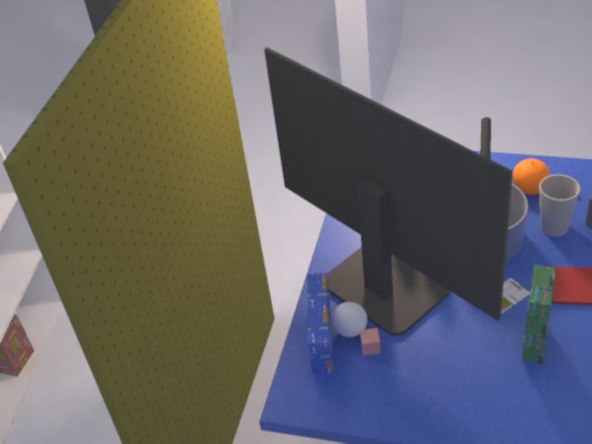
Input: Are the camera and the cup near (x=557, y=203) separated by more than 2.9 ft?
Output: yes
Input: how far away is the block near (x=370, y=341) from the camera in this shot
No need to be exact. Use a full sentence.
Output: The depth of the block near (x=370, y=341) is 5 ft.
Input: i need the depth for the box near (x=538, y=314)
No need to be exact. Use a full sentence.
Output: The box near (x=538, y=314) has a depth from the camera of 5 ft.
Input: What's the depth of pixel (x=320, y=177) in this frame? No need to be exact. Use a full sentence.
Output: Pixel (x=320, y=177) is at a depth of 6 ft.
